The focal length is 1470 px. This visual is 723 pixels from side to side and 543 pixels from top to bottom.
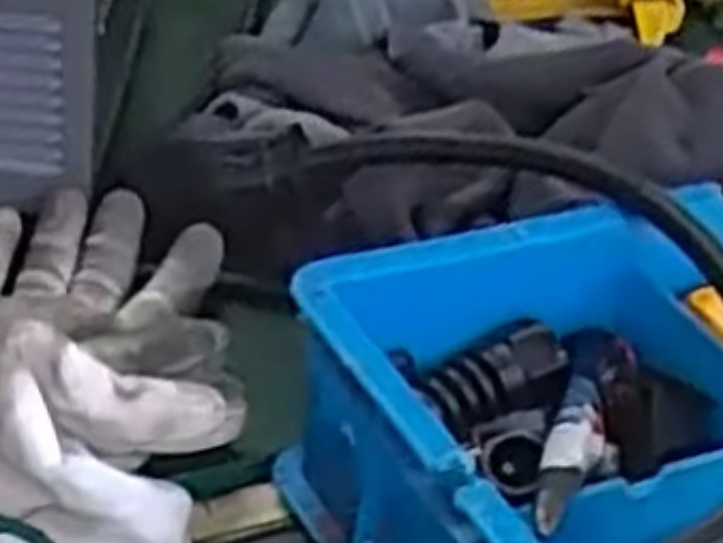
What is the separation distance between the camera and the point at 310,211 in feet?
1.916

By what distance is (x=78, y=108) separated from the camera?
1.886 ft

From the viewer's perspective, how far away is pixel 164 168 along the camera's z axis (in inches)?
23.08

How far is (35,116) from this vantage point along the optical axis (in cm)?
57.5

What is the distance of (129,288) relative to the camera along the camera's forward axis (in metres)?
0.563

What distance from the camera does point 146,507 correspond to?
0.430m

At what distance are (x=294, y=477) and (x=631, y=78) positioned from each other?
0.225 meters

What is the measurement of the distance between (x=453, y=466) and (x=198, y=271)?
7.84 inches

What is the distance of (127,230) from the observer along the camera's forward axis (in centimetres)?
57.5

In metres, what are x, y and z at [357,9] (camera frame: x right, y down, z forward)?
(-0.003, -0.123, 0.697)

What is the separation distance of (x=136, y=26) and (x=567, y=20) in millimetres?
236

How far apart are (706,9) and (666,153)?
30.5 cm

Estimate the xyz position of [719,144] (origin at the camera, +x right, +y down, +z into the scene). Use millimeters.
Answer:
(134, -47, 569)

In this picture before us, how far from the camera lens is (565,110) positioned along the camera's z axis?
61.9 centimetres

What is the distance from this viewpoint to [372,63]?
654 mm

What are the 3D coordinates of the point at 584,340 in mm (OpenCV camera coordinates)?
(75, 23, 509)

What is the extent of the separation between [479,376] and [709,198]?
114mm
